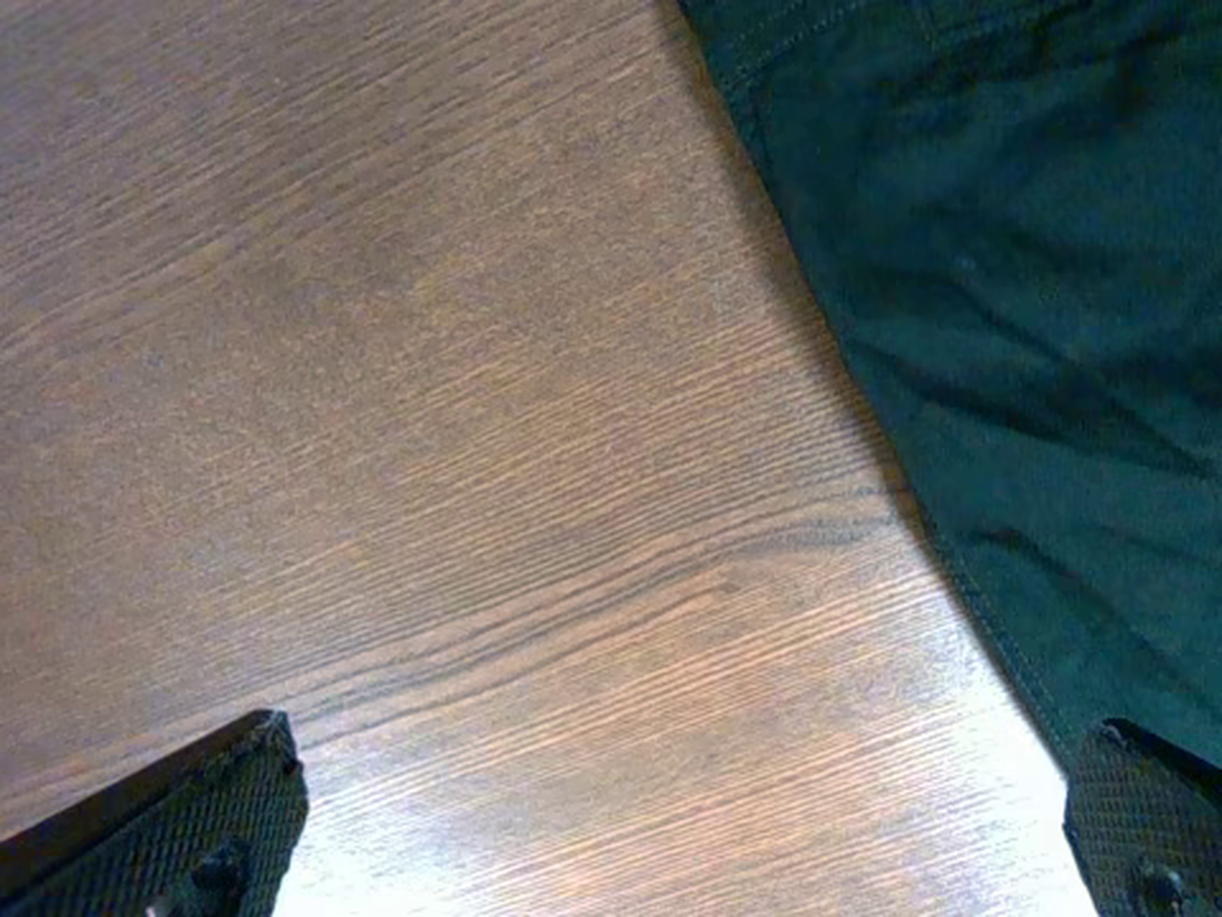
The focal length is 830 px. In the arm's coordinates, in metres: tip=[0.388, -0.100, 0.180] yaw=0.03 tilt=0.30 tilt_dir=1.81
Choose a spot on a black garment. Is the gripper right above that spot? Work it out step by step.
Black garment: pixel (1141, 205)
Going straight down, the gripper lands at: (724, 484)
Error right in the image ≈ 0.125 m
Error up in the image ≈ 0.089 m
Image right, in the arm's axes = (cos(yaw), sin(yaw)) = (cos(0.03), sin(0.03)) = (1.000, 0.030)
Image up, in the arm's axes = (-sin(yaw), cos(yaw)) = (-0.030, 1.000)
Move = error right × image right + error up × image up = 0.125 × (1.000, 0.030) + 0.089 × (-0.030, 1.000) = (0.122, 0.093) m
Target = tip + move = (0.388, -0.100) + (0.122, 0.093) = (0.510, -0.007) m
Distance to move = √(0.122² + 0.093²) = 0.153 m
Lined up (within 0.02 m)? 0.153 ≥ 0.02, so no
